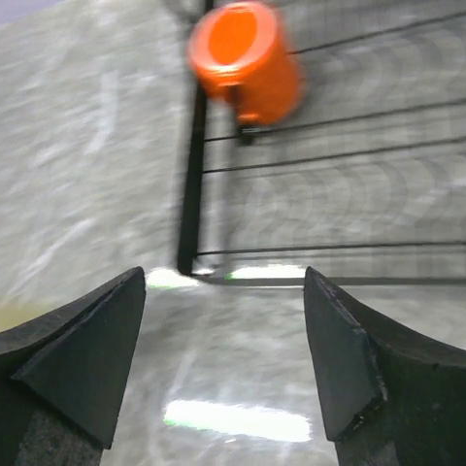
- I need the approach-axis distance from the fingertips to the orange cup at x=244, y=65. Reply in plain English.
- Ignoring sideways offset, the orange cup at x=244, y=65 is ahead of the fingertips along the approach axis by 23.5 centimetres.
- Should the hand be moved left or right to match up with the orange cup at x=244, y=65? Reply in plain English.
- Aligning the TCP with the orange cup at x=244, y=65 requires a shift to the right.
